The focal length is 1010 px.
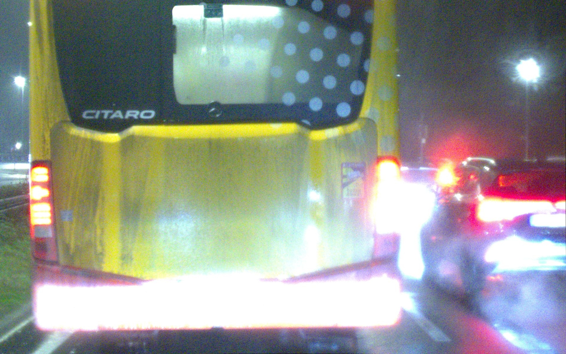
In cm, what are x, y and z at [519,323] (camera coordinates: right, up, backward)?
(227, -142, -963)

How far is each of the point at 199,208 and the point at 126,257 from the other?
0.56 meters

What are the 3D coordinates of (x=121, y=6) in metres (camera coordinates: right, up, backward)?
(-1.02, 1.06, -6.47)

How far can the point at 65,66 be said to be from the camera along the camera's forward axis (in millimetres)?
6544

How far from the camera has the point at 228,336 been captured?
6.55 metres

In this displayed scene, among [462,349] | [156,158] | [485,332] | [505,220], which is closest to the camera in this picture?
[156,158]

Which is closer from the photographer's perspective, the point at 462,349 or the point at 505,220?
the point at 462,349

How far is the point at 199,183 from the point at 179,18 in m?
1.07

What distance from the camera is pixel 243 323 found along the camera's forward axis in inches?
257

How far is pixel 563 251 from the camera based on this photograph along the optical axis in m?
11.0

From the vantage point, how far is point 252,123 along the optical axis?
6514 mm

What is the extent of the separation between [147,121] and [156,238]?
747 mm

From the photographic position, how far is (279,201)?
258 inches

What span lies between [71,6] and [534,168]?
20.6 feet

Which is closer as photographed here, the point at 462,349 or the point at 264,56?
the point at 264,56

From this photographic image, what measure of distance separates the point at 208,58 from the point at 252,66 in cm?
29

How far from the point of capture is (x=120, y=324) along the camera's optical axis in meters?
6.53

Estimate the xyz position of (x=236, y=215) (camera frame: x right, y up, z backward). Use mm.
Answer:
(-289, -272, -6524)

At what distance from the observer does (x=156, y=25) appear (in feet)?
21.3

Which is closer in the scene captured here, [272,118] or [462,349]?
[272,118]

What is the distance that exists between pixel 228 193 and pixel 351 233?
841 millimetres

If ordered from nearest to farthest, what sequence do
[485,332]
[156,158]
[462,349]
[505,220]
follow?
[156,158] → [462,349] → [485,332] → [505,220]

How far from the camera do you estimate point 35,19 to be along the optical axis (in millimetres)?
6527
